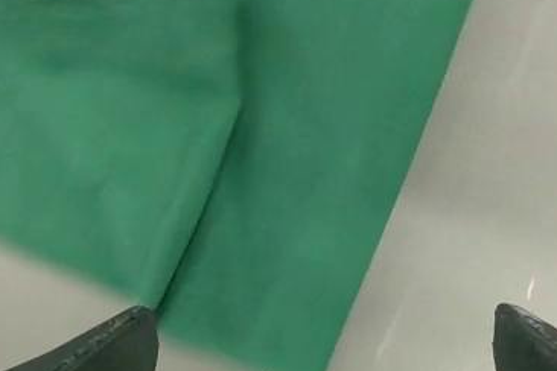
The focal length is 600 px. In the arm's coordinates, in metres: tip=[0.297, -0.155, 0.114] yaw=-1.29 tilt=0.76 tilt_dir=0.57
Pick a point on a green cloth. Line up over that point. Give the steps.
Green cloth: at (166, 84)
Going straight down, the gripper lands at: (385, 260)
Error right in the image ~ -0.087 m
Error up in the image ~ 0.070 m
Image right, in the arm's axes = (cos(yaw), sin(yaw)) = (cos(-1.29), sin(-1.29)) = (0.277, -0.961)
Image up, in the arm's axes = (-sin(yaw), cos(yaw)) = (0.961, 0.277)
Move = error right * image right + error up * image up = -0.087 * (0.277, -0.961) + 0.070 * (0.961, 0.277) = (0.043, 0.103) m
Target = tip + move = (0.297, -0.155) + (0.043, 0.103) = (0.340, -0.052) m
Length of the move = sqrt(0.043**2 + 0.103**2) = 0.112 m
Lined up to begin with (within 0.02 m)? 0.112 >= 0.02, so no
